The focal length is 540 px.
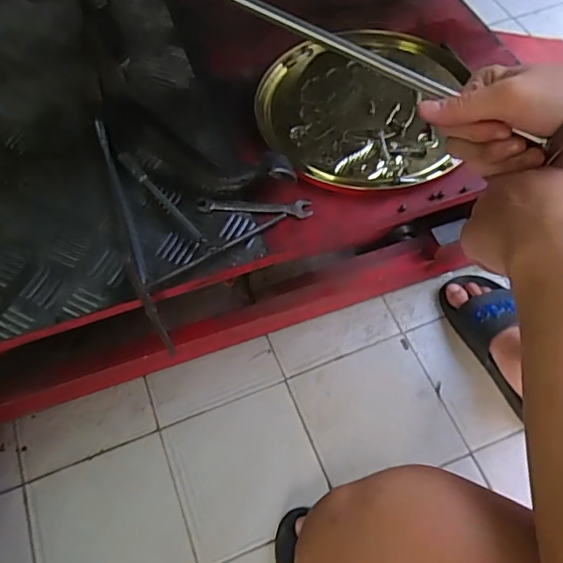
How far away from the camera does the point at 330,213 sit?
0.568 meters

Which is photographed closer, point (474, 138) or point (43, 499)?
point (474, 138)

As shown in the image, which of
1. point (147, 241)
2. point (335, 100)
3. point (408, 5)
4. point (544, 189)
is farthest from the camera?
point (408, 5)

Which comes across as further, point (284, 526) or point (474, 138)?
point (284, 526)

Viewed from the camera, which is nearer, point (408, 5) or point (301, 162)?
point (301, 162)

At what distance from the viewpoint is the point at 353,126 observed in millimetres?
623

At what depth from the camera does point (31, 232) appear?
56.6cm

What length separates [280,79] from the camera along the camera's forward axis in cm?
66.9

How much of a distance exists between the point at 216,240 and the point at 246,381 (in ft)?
1.081

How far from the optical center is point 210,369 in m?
0.828

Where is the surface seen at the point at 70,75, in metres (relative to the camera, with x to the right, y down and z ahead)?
(-0.275, -0.268, 0.702)

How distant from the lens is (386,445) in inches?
29.99

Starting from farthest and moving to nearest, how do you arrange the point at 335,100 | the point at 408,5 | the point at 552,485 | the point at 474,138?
the point at 408,5 → the point at 335,100 → the point at 474,138 → the point at 552,485

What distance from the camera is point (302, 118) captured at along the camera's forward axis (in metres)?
0.633

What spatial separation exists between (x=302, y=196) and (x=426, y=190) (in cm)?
13.2

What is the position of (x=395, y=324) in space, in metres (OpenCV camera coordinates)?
(0.182, 0.069, 0.855)

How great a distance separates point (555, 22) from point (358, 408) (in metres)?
0.977

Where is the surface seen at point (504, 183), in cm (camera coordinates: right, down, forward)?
(14.6, -6.4, 35.3)

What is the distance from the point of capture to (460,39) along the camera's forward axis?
705 mm

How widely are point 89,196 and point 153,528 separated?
1.476ft

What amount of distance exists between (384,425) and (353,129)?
1.379 feet

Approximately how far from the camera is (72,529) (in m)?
0.732

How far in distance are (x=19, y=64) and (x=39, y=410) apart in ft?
1.610
